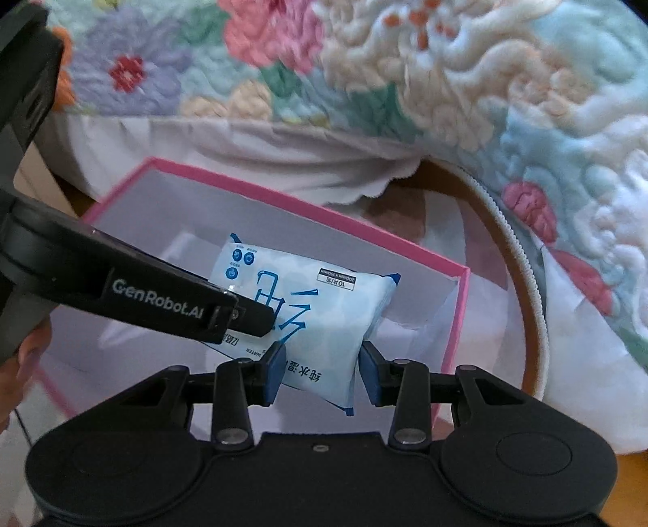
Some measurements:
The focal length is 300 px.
Prompt: How far does the camera sit from pixel <401, 42> (millimetres)? Number only.
Response: 115

Prompt: What's the z-distance of pixel <519, 338> from the camera (millimetres)? Number only.
Response: 186

Prompt: I'm wondering how far pixel <519, 338> is from pixel <192, 99>. Report lengths in millimetres. Number only.
Response: 358

Prompt: Let me know the depth of pixel <312, 371>. Report lengths in millimetres. Number only.
Response: 135

Prompt: Find the distance between pixel <350, 339> and the camera. Report lengths in millimetres. Number only.
Response: 136

Prompt: So how much further back is pixel <192, 99> than pixel <551, 270>, then (millimetres)? Number only.
Response: 94

